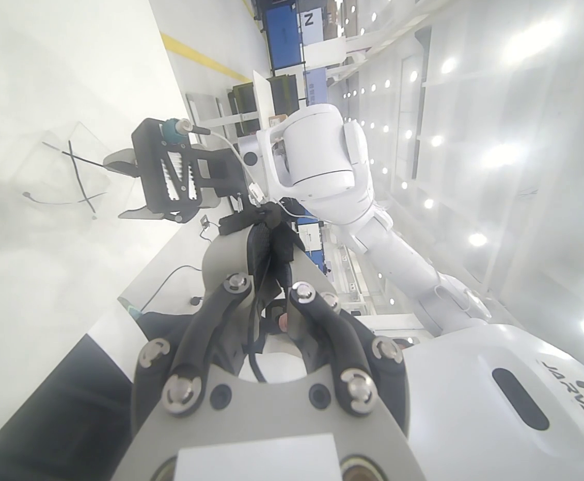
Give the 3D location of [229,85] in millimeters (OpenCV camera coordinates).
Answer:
(-800, -1968, 2779)

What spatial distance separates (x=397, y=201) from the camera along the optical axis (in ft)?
19.837

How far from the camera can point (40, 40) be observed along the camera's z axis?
0.238 meters

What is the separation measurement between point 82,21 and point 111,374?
2.501 ft

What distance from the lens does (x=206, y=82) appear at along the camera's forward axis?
7.152 ft

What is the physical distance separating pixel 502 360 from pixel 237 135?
3.066m

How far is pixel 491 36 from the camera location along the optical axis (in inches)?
142.61

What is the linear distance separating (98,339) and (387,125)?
6.939 metres

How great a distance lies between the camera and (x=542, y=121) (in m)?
3.308

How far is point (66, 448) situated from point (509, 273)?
5.401 m

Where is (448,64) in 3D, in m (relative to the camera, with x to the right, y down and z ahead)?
(2.810, -3.222, 4.276)

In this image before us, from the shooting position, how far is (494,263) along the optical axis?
426.0 cm

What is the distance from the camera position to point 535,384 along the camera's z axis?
328 mm

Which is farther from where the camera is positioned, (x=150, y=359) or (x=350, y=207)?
(x=350, y=207)

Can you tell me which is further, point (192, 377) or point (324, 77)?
point (324, 77)

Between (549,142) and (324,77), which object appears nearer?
(549,142)

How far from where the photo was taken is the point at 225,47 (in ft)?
9.095
